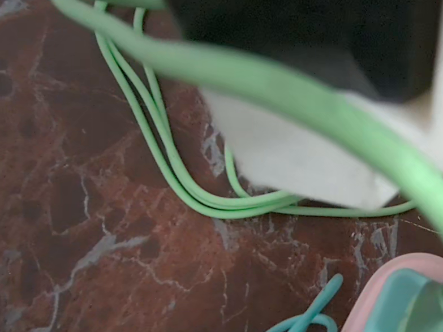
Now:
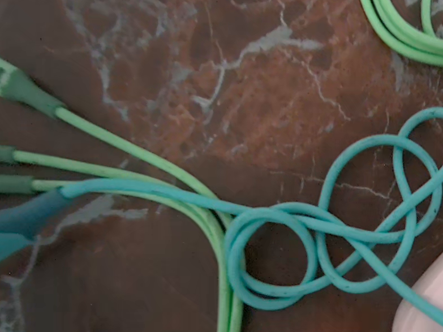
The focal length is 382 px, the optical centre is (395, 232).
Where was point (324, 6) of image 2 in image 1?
[141, 204]
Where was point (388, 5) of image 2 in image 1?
[196, 188]
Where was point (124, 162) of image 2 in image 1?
out of view
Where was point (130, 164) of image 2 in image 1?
out of view
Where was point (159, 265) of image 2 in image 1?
out of view
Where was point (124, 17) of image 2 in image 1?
out of view
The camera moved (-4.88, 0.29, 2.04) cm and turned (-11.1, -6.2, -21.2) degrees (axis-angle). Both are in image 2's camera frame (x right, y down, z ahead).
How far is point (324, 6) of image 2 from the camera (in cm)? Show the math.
In image 1: (141, 204)
Lens distortion: small, but non-square pixels can throw off triangulation
Depth by eye ~ 15.0 cm
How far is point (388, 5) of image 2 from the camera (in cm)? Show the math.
In image 1: (196, 188)
Lens distortion: small, but non-square pixels can throw off triangulation
Depth by eye ~ 14.3 cm
